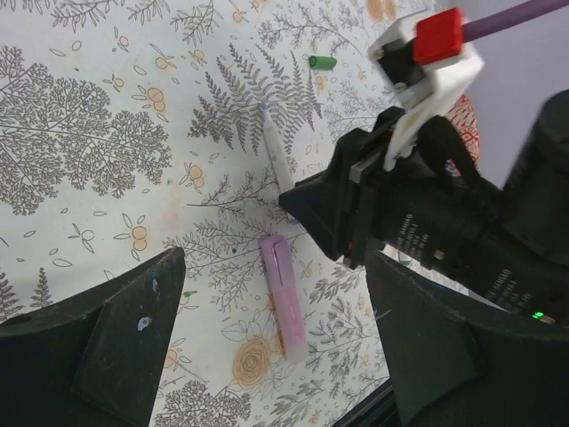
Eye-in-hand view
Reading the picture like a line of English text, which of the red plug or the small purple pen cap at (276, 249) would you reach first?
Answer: The small purple pen cap
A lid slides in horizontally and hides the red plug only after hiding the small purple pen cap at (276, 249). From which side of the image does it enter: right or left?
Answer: Left
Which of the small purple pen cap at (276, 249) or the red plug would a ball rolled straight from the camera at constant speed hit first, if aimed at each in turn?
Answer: The red plug
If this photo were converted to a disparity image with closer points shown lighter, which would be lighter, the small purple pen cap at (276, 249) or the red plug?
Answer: The red plug
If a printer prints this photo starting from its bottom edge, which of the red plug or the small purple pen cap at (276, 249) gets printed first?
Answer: The small purple pen cap
